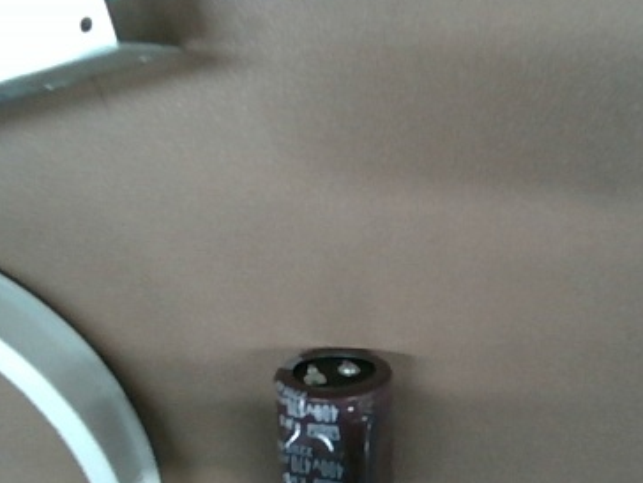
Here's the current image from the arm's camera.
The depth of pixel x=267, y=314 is 18.6 centimetres.
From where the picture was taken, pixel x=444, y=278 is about 17.8 centimetres away.
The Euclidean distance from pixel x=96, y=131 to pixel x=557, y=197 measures 11.7 centimetres.
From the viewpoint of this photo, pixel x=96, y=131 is 17.9 centimetres away.
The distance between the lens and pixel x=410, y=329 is 18.3 centimetres.
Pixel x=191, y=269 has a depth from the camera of 18.5 centimetres.
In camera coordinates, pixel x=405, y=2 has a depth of 16.2 centimetres.
